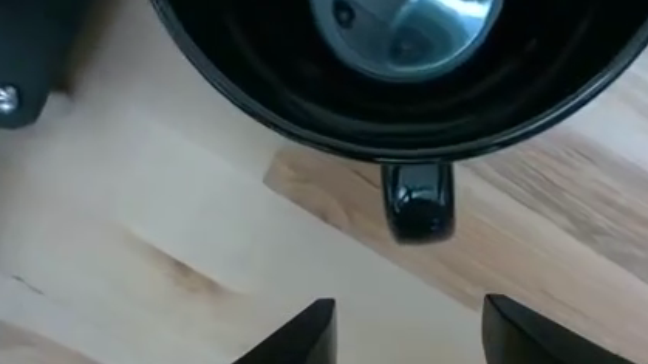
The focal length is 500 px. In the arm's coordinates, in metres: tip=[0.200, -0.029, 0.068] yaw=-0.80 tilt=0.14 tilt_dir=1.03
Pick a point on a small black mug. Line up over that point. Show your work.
Small black mug: at (419, 41)
Going straight down, the gripper lands at: (396, 234)
Gap right in the picture ≈ 0.008 m
Gap up in the picture ≈ 0.070 m
Picture right, in the arm's axes = (cos(yaw), sin(yaw)) = (cos(-0.80), sin(-0.80)) = (0.697, -0.717)
Picture up, in the arm's axes = (-sin(yaw), cos(yaw)) = (0.717, 0.697)
Move = gap right × picture right + gap up × picture up = 0.008 × (0.697, -0.717) + 0.070 × (0.717, 0.697) = (0.056, 0.043) m
New position = tip + move = (0.200, -0.029) + (0.056, 0.043) = (0.256, 0.014) m
Distance to move = √(0.056² + 0.043²) = 0.071 m
Lined up already (within 0.02 m)? 0.071 ≥ 0.02, so no
